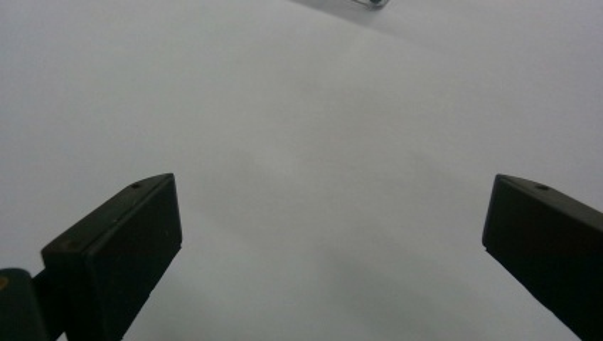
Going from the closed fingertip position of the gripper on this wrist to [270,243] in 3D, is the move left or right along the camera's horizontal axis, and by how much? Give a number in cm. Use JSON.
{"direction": "left", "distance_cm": 2.5}

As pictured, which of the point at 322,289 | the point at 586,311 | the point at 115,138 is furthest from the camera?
the point at 115,138

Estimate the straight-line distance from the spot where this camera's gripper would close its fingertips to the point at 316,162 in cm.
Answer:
7.7

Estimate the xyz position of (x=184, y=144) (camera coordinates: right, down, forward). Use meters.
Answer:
(-0.076, -0.017, 0.200)

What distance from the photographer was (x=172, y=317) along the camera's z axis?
0.157 metres

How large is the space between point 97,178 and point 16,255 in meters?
0.058

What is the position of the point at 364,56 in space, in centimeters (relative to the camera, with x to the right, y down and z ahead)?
(4.6, -8.2, 22.3)

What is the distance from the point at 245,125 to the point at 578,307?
0.178 meters

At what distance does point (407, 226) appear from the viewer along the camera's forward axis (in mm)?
169

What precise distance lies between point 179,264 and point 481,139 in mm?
191

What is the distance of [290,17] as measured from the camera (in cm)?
24.6

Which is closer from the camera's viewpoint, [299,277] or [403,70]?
[299,277]

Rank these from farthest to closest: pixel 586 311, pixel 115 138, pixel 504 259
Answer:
pixel 115 138 > pixel 504 259 > pixel 586 311

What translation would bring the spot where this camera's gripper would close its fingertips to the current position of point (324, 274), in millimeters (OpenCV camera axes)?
(4, 48, 49)

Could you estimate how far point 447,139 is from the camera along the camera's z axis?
7.47 inches

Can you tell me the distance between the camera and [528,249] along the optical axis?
0.078m

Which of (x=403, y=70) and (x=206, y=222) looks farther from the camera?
(x=403, y=70)

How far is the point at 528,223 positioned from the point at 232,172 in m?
0.150

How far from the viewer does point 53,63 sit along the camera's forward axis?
242 mm

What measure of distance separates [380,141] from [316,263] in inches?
3.30

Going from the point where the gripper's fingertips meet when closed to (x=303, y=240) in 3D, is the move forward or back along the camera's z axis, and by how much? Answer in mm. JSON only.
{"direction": "forward", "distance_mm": 57}

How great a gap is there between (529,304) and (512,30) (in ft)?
0.621

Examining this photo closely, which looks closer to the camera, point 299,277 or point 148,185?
point 148,185

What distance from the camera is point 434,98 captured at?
20.3 centimetres

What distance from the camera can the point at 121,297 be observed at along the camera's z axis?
6.4 centimetres

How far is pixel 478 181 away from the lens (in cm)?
17.7

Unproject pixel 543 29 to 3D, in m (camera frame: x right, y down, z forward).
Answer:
(0.177, -0.103, 0.223)
